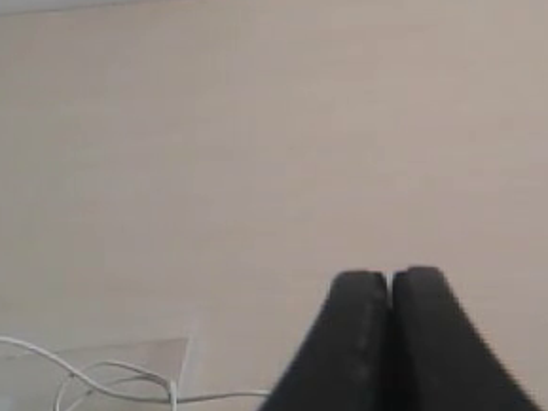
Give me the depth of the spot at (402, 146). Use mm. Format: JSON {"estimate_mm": 508}
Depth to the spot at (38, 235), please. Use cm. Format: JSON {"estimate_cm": 49.9}
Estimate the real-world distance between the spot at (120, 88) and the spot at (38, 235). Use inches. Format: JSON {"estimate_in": 5.9}
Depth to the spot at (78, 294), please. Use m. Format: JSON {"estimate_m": 0.455}
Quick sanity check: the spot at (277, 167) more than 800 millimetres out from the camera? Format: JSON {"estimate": false}
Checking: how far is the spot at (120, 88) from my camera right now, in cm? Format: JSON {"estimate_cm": 61.7}
